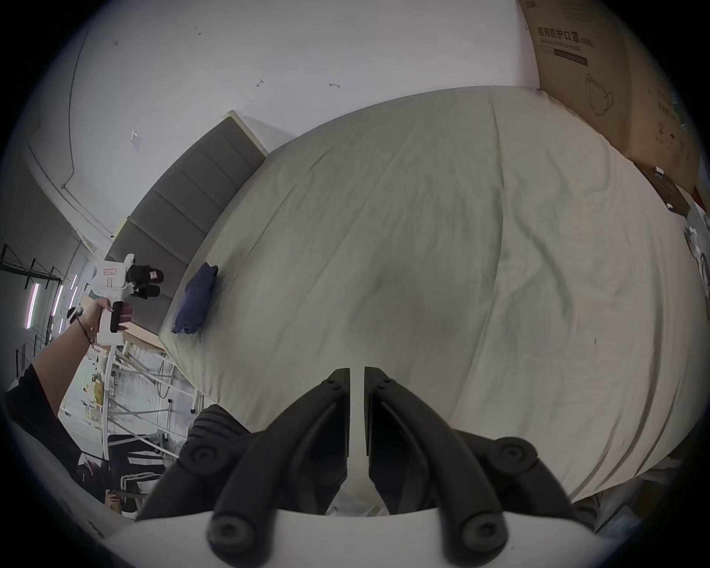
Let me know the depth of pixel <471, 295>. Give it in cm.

~20.0cm

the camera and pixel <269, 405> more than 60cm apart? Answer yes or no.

no

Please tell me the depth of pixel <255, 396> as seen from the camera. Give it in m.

~0.253m

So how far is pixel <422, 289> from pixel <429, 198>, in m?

~0.155m

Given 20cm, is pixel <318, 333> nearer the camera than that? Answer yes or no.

no

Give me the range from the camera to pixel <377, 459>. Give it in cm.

~7.6cm

